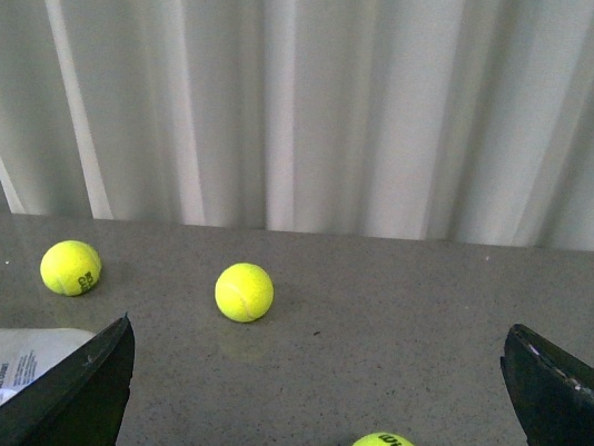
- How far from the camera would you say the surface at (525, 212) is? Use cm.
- 67.9 cm.
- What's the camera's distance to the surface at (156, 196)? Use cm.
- The depth is 73.1 cm.
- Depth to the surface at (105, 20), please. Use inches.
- 22.4 in from the camera.
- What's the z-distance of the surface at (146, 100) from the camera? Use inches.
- Roughly 25.2 in.
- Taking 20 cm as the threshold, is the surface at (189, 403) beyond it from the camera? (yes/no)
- yes
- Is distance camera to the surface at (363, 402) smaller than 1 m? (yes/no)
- yes
